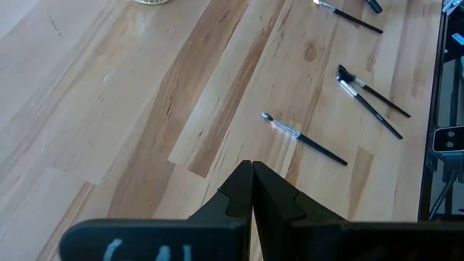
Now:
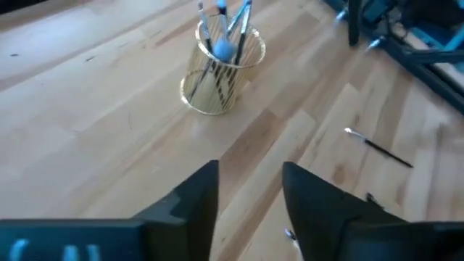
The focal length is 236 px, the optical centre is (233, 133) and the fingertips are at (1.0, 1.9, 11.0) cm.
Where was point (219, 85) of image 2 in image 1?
out of view
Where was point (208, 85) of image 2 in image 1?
out of view
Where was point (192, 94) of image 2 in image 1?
out of view
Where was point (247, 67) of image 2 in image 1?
out of view
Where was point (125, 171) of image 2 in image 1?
[72, 85]
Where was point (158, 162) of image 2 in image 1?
[108, 68]
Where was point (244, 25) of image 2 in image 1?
out of view
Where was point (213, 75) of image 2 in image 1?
out of view
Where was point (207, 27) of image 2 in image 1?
out of view
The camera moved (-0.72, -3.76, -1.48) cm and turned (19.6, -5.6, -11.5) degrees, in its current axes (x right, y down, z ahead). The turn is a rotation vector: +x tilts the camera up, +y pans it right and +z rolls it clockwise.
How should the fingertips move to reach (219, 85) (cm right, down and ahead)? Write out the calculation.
Same point in image 1: out of view, so can't triangulate
Depth ~ 28.0 cm
Right of the camera = (x - centre x) * depth / focal length = (219 - 233) * 28.0 / 236 = -1.7 cm
Down from the camera = (y - centre y) * depth / focal length = (85 - 133) * 28.0 / 236 = -5.7 cm
From the fingertips = (right, down, depth) - fingertips = (-1.7, -5.7, 28.0) - (1.0, 1.9, 11.0) = (-2.7, -7.6, 17.0) cm
Between the fingers? no
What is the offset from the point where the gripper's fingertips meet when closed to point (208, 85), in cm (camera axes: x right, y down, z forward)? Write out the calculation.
Same point in image 1: out of view, so can't triangulate
Depth ~ 28.4 cm
Right of the camera = (x - centre x) * depth / focal length = (208 - 233) * 28.4 / 236 = -3.0 cm
Down from the camera = (y - centre y) * depth / focal length = (85 - 133) * 28.4 / 236 = -5.8 cm
From the fingertips = (right, down, depth) - fingertips = (-3.0, -5.8, 28.4) - (1.0, 1.9, 11.0) = (-4.0, -7.7, 17.4) cm
Between the fingers? no
